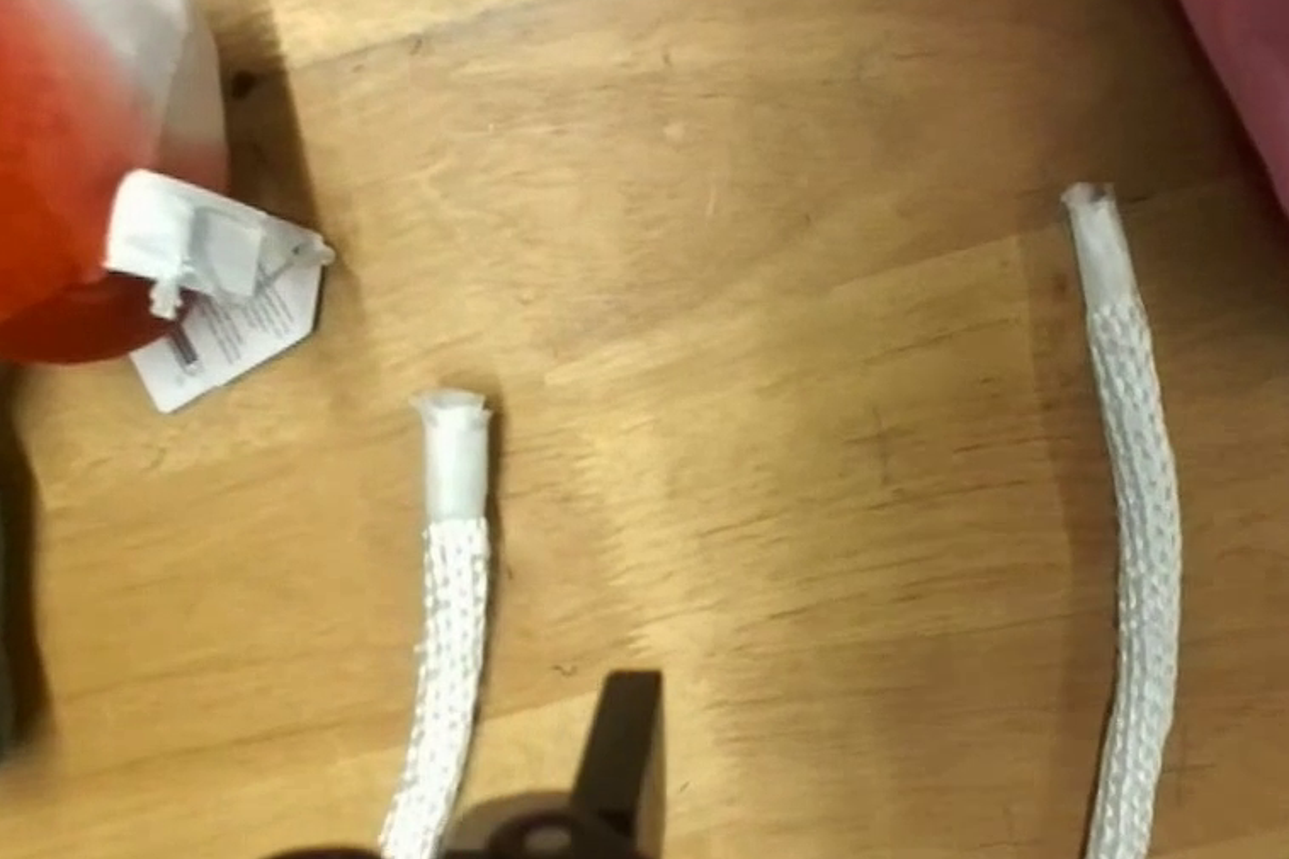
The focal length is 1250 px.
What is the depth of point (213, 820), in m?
0.308
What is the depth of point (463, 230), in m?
0.281
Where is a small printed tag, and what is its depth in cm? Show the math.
Pixel: (228, 337)
Edge pixels: (143, 380), (322, 280)
Size in pixels = √((322 − 143)² + (380 − 280)²) = 205 px
Actual size ≈ 4.9 cm
Distance = focal length × actual size / size in pixels = 1250 × 4.9 / 205 = 29.9 cm
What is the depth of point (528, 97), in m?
0.276
